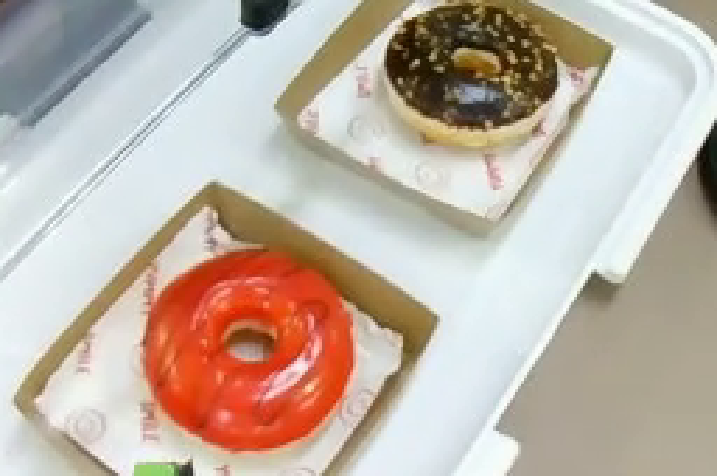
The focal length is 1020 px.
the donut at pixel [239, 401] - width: 0.090 m
